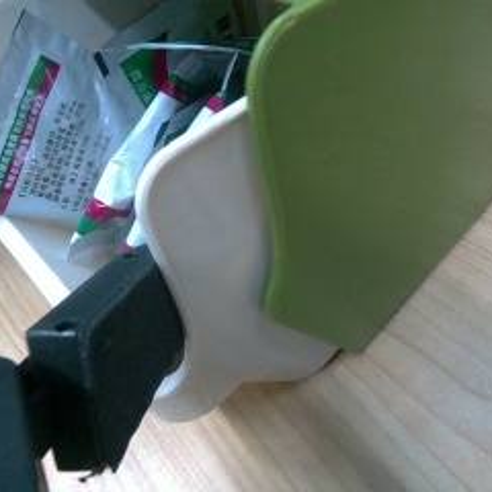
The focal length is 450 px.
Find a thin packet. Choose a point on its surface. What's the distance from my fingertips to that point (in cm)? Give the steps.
Where the fingertips would meet: pixel (349, 280), depth: about 11.2 cm
Thin packet: pixel (54, 126), depth: about 16.1 cm
Forward = object depth - fingertip depth = 16.1 - 11.2 = 4.9 cm
Right of the fingertips: about -10.3 cm
Down from the fingertips: about -5.2 cm
Distance = sqrt(forward^2 + right^2 + down^2) = sqrt(4.9^2 + (-10.3)^2 + (-5.2)^2) = 12.5 cm
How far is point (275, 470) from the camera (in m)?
0.15
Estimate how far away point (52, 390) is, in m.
0.06
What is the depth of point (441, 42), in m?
0.12
